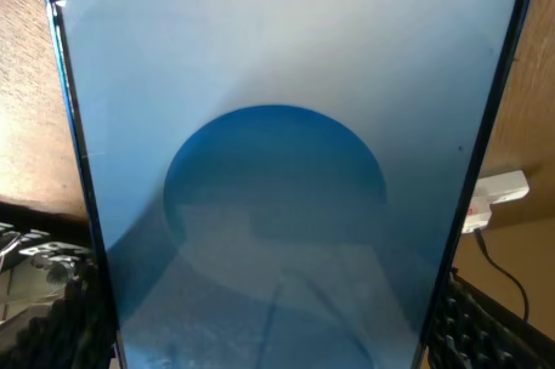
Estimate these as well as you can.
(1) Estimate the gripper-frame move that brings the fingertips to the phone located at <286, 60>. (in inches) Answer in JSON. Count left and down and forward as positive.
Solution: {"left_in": -0.1, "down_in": -2.2, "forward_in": -0.1}
